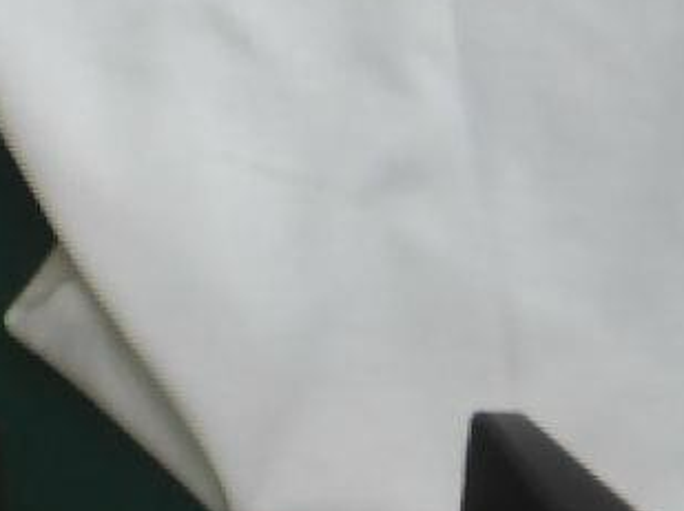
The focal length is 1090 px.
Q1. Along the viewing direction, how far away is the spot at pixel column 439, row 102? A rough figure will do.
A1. Around 0.23 metres.

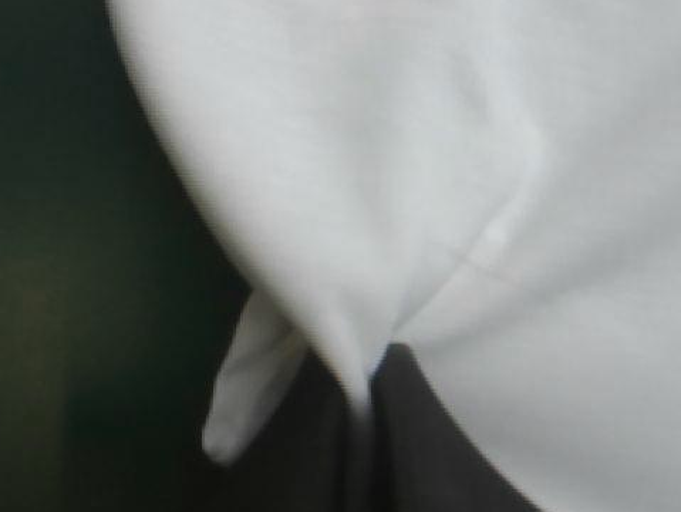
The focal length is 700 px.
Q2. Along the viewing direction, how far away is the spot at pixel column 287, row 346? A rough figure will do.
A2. Around 0.12 metres.

